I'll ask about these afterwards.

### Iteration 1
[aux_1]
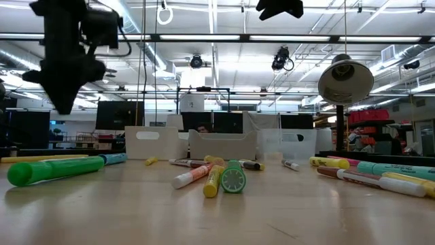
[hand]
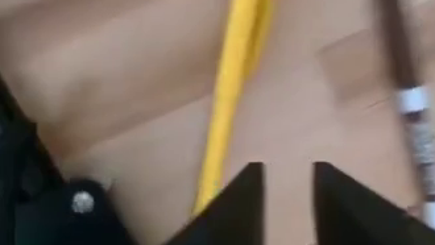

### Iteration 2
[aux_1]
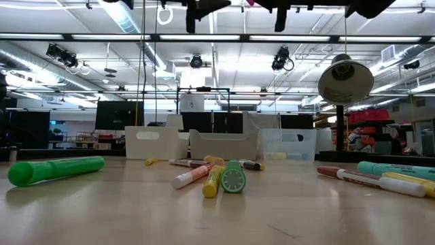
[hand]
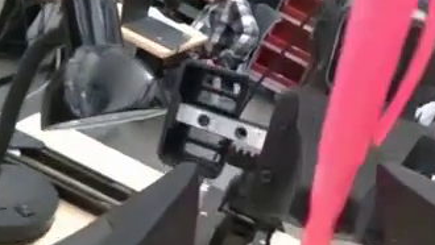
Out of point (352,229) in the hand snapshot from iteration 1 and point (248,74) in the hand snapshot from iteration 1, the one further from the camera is point (248,74) in the hand snapshot from iteration 1.
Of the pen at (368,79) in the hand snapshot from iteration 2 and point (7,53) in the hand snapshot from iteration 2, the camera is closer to the pen at (368,79) in the hand snapshot from iteration 2.
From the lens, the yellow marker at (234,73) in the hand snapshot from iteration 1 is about 18 centimetres away.
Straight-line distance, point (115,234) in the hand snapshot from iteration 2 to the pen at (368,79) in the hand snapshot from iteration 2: 6 centimetres.
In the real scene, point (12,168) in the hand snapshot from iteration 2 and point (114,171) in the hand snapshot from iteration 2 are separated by 17 centimetres, point to point.
